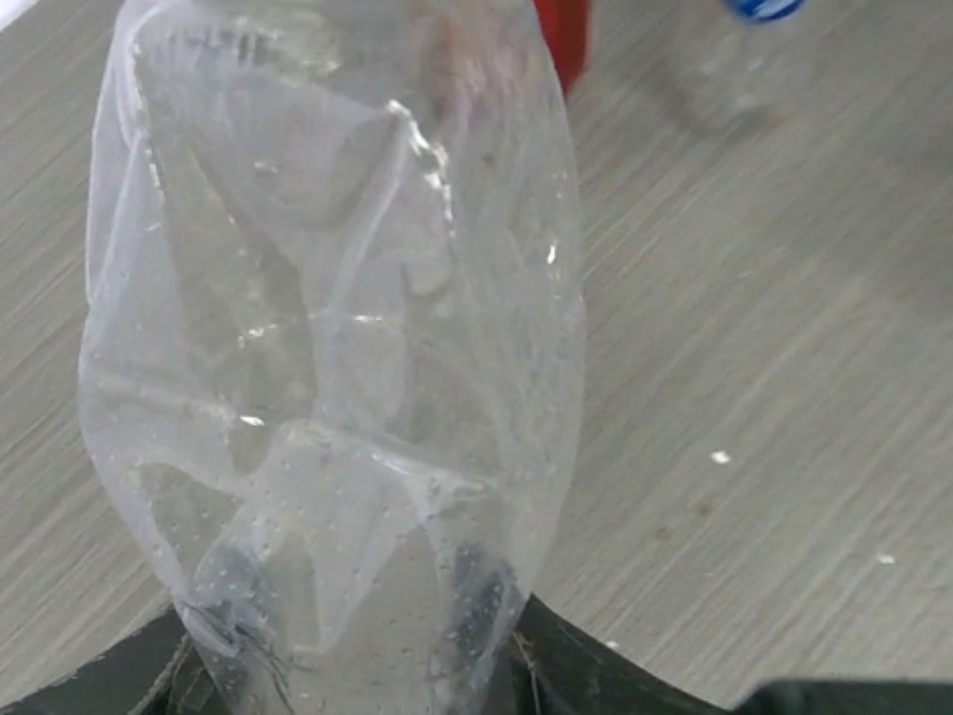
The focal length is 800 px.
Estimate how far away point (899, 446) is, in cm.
27.7
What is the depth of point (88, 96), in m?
0.46
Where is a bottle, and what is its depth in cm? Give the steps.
Position in the image: (733, 49)
Endpoints: (674, 55), (814, 55)
Apparent size = 814 - 674 = 140 px
Physical size: about 6.0 cm
Distance = focal length * physical size / apparent size = 800 * 6.0 / 140 = 34.3 cm
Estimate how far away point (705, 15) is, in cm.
37.6
